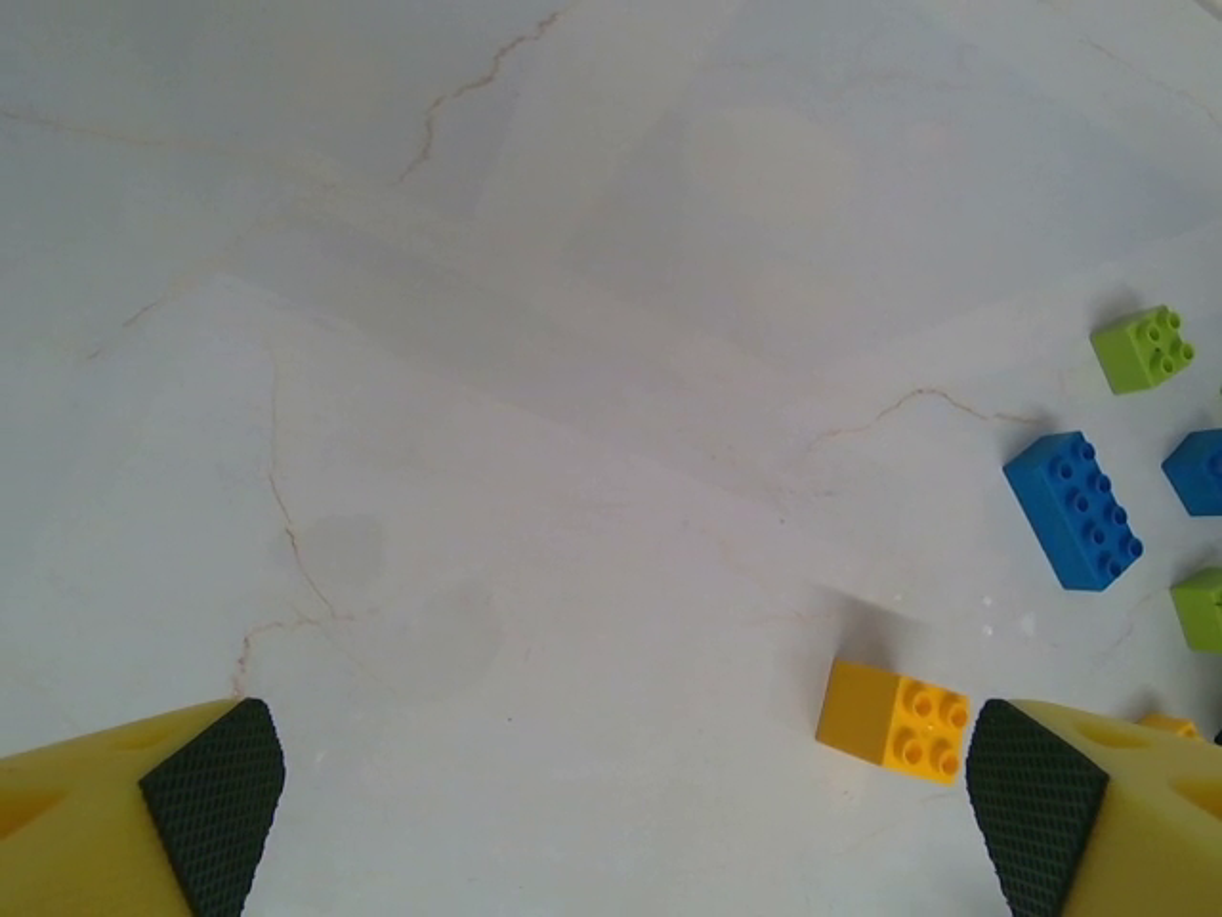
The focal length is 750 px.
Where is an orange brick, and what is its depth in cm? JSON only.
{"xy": [892, 719], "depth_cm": 25.3}
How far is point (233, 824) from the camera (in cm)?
8.4
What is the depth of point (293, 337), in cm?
23.6
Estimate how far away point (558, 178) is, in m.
0.27
